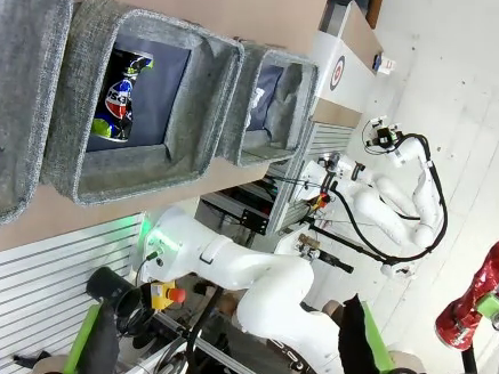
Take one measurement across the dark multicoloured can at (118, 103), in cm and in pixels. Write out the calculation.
Actual span ≈ 10.7 cm
Opposite edges: (108, 138), (134, 51)
Apparent span = √((134 - 108)² + (138 - 51)²) = 91 px
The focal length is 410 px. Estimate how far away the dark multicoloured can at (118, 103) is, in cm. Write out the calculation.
Distance from the camera = focal length · actual span / apparent span = 410 · 10.7 / 91 = 48.2 cm
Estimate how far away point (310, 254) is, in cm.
245.1
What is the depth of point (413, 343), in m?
3.284
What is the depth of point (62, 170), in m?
0.423
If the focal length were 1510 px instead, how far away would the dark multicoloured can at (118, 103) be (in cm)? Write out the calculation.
Distance from the camera = focal length · actual span / apparent span = 1510 · 10.7 / 91 = 177.5 cm
